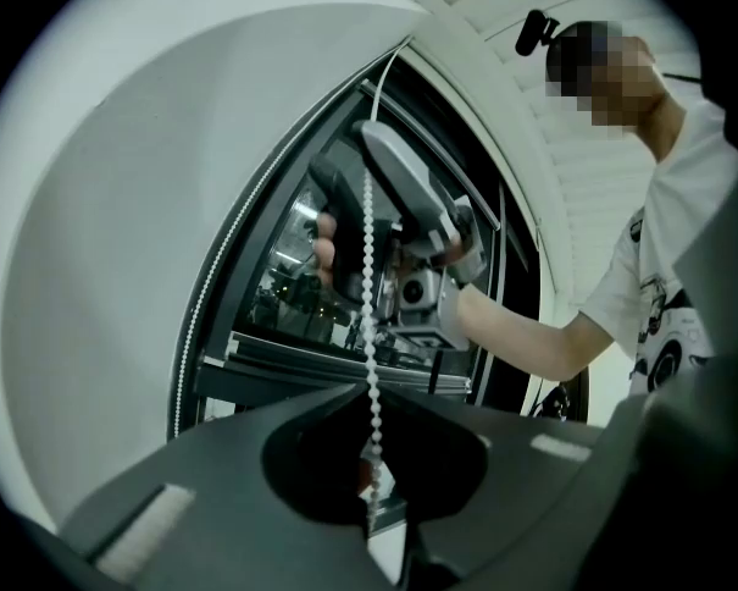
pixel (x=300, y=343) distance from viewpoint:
0.324 meters.
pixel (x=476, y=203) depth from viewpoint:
0.613 meters.
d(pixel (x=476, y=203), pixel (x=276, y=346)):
0.796 meters.
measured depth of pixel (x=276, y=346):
0.296 meters.
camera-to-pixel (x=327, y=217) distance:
0.126 meters.
